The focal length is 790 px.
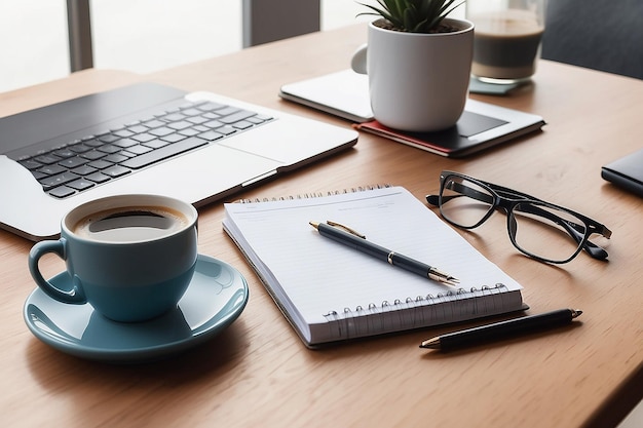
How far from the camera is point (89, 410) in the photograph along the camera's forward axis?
539 millimetres

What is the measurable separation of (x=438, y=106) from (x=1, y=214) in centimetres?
57

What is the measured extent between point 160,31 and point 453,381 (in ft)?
11.0

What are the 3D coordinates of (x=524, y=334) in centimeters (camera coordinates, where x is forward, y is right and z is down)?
(65, 17, 10)

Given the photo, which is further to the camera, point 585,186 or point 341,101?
point 341,101

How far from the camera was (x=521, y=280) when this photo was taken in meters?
0.73

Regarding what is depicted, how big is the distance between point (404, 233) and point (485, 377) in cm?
22

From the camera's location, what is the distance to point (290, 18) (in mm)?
2900

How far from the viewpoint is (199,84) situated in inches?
51.8

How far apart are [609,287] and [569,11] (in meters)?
1.29

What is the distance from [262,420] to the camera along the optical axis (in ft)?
1.75

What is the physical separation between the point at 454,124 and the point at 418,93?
92 millimetres

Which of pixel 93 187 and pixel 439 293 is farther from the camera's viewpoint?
pixel 93 187

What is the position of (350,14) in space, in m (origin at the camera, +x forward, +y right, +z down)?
(4.33, 0.16, -1.09)

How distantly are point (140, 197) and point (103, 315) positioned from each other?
0.33ft

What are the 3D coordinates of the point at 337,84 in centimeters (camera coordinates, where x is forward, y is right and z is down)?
(130, 3, -21)

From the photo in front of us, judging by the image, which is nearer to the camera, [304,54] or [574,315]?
[574,315]

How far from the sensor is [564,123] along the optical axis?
1.18 meters

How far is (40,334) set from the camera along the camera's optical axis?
586mm

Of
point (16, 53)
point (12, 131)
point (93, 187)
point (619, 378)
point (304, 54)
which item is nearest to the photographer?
point (619, 378)

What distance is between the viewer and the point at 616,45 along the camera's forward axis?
1.81 metres

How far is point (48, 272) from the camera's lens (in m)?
0.72

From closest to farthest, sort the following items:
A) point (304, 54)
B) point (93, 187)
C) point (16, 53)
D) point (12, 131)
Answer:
point (93, 187) → point (12, 131) → point (304, 54) → point (16, 53)
